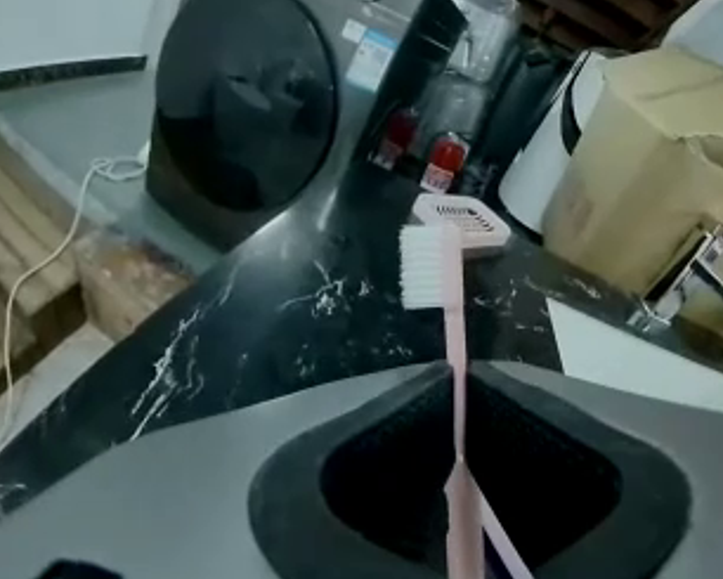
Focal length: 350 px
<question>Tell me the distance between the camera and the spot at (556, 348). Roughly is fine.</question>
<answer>12 in.</answer>
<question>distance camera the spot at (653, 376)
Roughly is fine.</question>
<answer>14 in.</answer>
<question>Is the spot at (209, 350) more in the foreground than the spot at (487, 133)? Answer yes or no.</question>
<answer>Yes.</answer>
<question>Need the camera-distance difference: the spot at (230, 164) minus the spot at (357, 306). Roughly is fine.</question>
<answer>20 in.</answer>
